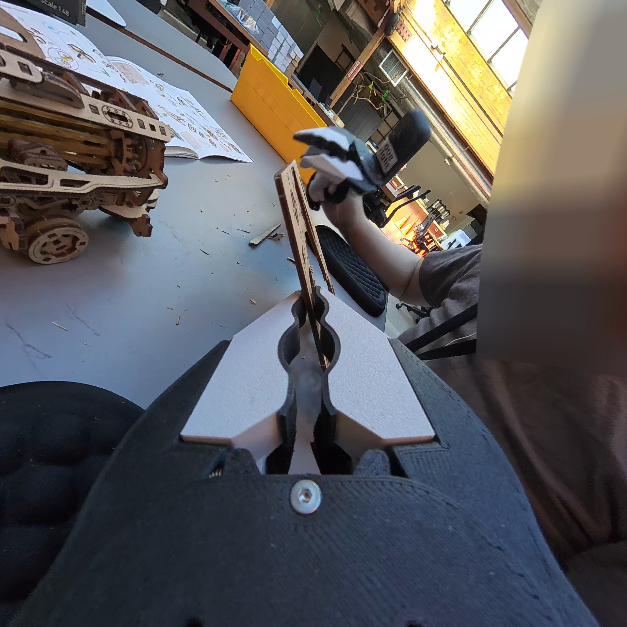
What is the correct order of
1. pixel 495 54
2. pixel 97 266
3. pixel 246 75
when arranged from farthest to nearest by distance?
pixel 495 54, pixel 246 75, pixel 97 266

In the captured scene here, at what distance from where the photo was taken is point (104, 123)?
0.383 feet

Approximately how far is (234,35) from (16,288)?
9.964 ft

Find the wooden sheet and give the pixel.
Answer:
(296, 217)

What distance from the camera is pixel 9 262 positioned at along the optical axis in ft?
0.415

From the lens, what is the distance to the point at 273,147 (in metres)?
0.591

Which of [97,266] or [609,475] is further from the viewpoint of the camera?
[609,475]

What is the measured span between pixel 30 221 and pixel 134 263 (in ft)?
0.176

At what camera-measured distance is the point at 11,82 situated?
0.295 ft

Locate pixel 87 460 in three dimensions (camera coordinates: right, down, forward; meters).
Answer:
(-0.080, 0.052, 0.093)

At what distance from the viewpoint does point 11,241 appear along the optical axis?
11.3 cm

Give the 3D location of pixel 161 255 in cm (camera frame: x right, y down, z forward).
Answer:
(-11.2, -4.3, 19.4)

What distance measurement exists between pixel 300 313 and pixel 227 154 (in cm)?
35.8

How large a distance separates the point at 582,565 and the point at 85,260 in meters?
0.377

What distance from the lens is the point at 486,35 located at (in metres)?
4.734

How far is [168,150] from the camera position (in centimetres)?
26.9

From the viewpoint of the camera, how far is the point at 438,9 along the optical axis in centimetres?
491.0

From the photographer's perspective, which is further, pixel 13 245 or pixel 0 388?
pixel 13 245
